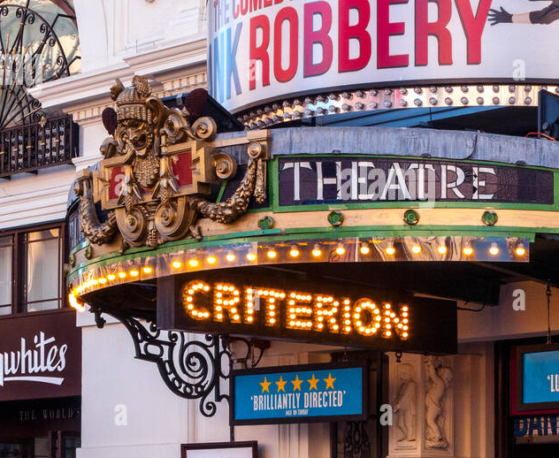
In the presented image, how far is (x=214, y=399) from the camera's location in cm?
1470

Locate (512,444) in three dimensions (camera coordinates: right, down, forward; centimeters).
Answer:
(196, 181, 1349)

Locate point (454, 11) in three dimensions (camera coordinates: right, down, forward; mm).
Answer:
(1232, -1541, 11356)

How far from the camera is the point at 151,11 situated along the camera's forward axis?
16071 mm

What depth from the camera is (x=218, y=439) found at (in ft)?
48.9

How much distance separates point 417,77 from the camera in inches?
452

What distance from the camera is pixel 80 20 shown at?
1716cm

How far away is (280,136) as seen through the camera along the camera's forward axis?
33.1ft

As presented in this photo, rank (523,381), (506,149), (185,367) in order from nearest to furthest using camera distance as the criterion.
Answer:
(506,149) → (523,381) → (185,367)

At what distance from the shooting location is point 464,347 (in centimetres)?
1340

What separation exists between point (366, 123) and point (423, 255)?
3.12m

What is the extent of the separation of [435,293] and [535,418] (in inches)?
61.9

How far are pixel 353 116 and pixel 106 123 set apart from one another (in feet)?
7.26

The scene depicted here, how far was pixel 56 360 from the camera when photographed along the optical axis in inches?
694

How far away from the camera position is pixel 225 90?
516 inches

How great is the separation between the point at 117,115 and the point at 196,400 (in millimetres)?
4407

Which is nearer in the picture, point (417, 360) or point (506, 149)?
point (506, 149)

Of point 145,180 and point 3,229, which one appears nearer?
point 145,180

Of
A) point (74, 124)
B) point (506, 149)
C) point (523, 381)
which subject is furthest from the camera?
point (74, 124)

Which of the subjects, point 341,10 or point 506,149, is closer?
point 506,149

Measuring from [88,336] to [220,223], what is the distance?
637 cm

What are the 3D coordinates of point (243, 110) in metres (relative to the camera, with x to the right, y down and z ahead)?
(-0.28, -0.94, 12.82)

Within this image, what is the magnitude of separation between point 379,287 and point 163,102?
258 centimetres
